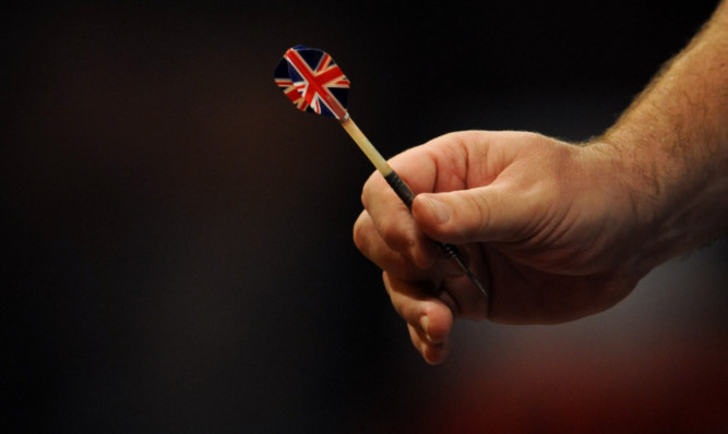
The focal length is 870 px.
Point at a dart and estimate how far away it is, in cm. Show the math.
Position in the image: (331, 103)
Edges: (287, 50), (486, 294)
Apparent size = sqrt((486 - 287)^2 + (294 - 50)^2) = 315 px
True size: about 14.2 cm
Depth = focal length * true size / apparent size = 870 * 14.2 / 315 = 39.2 cm
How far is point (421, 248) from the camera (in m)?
0.424
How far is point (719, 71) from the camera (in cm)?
47.1
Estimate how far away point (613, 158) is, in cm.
45.2
